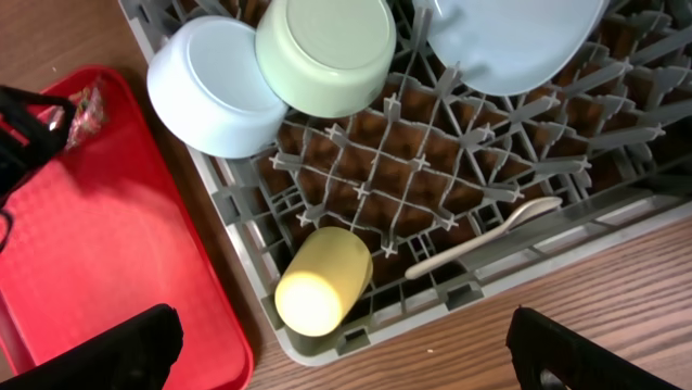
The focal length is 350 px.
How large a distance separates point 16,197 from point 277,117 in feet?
1.235

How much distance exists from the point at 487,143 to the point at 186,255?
1.133ft

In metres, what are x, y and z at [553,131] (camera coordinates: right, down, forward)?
(0.189, -0.057, 0.320)

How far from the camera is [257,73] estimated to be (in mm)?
286

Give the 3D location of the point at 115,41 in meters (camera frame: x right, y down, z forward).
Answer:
(-0.265, -0.176, 0.398)

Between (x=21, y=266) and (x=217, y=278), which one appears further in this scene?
(x=21, y=266)

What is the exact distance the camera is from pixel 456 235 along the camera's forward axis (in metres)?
0.351

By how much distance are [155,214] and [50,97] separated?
150mm

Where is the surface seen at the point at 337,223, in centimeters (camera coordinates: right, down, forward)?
(-0.9, 2.9, 36.2)

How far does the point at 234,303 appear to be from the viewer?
1.305ft

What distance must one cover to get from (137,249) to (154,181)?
0.082 m

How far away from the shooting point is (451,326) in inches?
14.58

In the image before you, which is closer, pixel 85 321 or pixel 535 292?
pixel 535 292

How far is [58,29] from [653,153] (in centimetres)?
64.4

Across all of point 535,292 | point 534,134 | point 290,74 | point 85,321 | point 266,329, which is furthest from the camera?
point 85,321

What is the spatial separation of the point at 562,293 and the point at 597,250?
12.7 centimetres

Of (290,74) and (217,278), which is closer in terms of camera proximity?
(290,74)

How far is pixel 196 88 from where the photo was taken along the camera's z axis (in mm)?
251

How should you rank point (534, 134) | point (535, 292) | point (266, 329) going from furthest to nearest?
point (266, 329), point (535, 292), point (534, 134)

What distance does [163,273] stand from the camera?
0.404 meters

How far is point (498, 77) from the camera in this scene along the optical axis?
0.278 meters

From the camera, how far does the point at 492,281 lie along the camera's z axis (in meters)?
0.265

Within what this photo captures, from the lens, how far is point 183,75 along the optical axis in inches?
9.84
